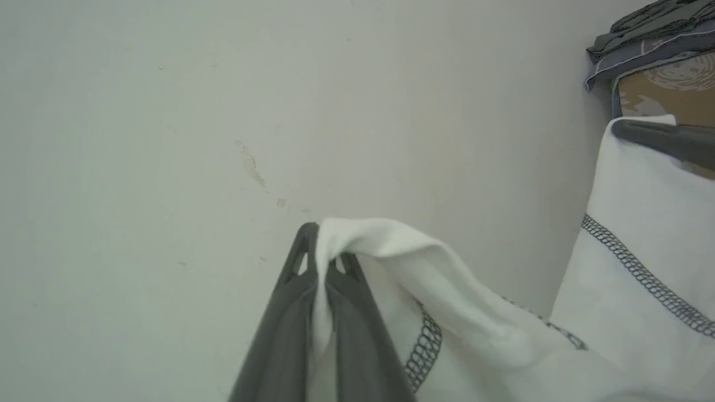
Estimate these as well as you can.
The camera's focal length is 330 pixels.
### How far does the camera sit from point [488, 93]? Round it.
About 29 in

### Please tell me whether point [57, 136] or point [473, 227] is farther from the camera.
Point [473, 227]

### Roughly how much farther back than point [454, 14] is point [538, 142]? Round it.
About 4 in

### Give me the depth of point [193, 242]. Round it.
About 19 in

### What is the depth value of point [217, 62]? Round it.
About 18 in

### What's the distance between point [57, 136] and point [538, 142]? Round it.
About 37 in

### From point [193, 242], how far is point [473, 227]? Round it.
About 21 in

